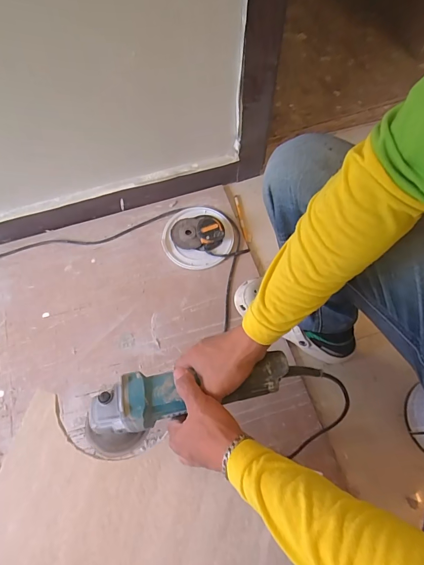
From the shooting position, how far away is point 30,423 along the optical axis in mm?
483

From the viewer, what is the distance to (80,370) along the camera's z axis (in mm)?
741

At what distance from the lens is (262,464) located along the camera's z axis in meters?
0.33

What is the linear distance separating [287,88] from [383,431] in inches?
38.65

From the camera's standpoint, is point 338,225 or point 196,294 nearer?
point 338,225

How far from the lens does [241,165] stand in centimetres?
86.9

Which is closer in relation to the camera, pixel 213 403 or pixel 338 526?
pixel 338 526

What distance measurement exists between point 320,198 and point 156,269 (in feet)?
1.75

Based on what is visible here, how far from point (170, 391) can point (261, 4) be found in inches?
23.46

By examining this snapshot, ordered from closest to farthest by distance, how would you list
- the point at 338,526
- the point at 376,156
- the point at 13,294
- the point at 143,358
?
1. the point at 338,526
2. the point at 376,156
3. the point at 143,358
4. the point at 13,294

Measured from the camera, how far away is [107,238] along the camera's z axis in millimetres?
867

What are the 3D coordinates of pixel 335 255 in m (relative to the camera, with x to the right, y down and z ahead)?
(0.124, -0.027, 0.348)

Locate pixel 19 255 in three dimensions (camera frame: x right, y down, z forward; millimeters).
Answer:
(-476, -67, 860)

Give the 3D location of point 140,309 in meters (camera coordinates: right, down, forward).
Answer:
(-0.163, 0.062, 0.786)

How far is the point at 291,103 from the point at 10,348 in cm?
102.1

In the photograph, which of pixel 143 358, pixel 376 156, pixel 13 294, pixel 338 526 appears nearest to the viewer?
pixel 338 526

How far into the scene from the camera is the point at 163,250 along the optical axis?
84.6 cm

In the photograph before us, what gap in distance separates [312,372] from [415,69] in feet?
3.67

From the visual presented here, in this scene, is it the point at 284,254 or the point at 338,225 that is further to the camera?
the point at 284,254

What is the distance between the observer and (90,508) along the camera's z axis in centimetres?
45.3

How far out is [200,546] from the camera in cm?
43.1

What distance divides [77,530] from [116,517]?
0.168 ft

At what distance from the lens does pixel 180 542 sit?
0.43 metres
